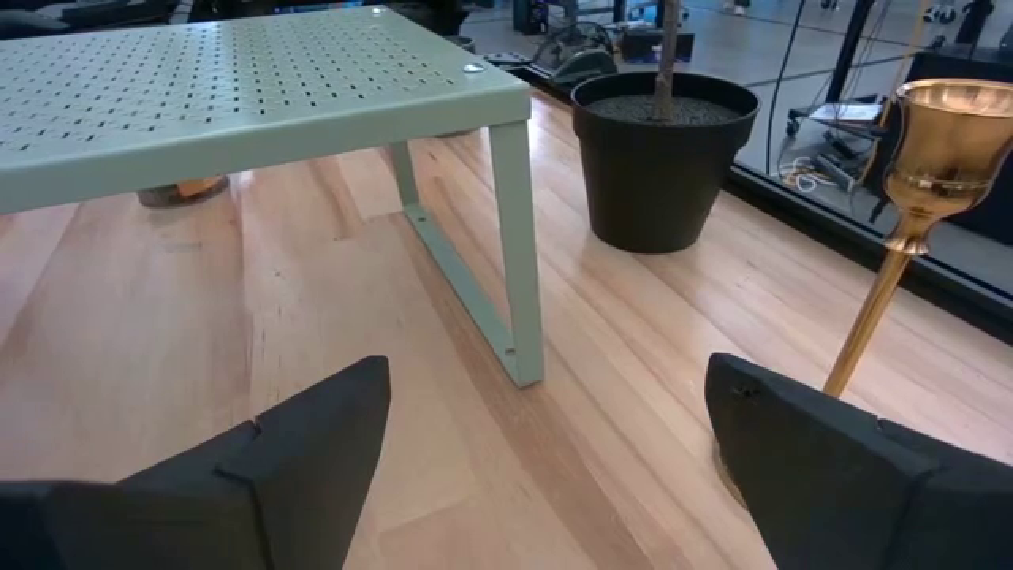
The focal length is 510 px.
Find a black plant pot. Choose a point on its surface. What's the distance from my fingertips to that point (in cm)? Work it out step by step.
Where the fingertips would meet: at (552, 376), depth ≈ 10.9 cm
Black plant pot: at (656, 165), depth ≈ 30.9 cm
Ahead = object depth - fingertip depth = 30.9 - 10.9 = 20.0 cm
Right of the fingertips ≈ 8.2 cm
Down from the fingertips ≈ -9.3 cm
Distance = √(ahead² + right² + down²) = √(20.0² + 8.2² + (-9.3)²) = 23.5 cm
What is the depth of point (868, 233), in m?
0.336
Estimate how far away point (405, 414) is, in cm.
25.5
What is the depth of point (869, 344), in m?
0.278
